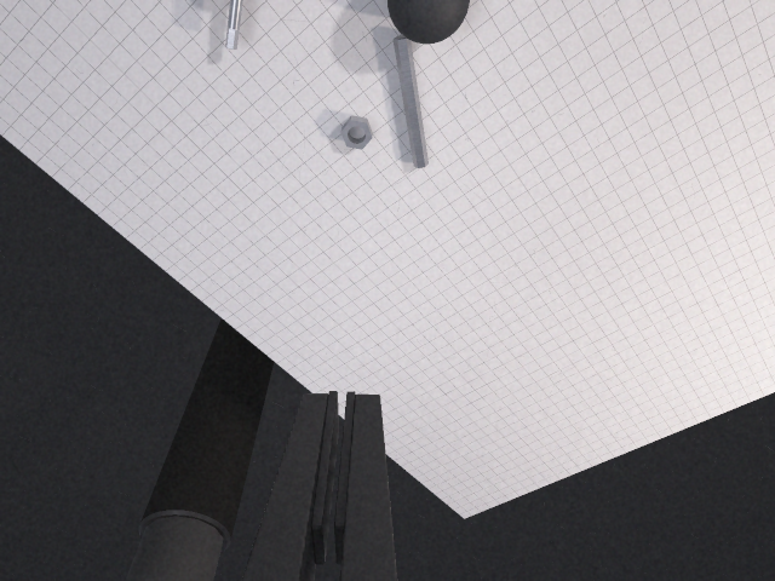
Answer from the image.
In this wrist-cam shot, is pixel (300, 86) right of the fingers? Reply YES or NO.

NO

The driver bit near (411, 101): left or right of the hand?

right

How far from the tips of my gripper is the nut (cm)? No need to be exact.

22 cm

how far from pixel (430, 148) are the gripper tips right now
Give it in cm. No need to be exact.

22 cm

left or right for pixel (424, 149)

right

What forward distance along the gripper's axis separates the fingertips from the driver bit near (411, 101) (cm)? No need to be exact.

21 cm

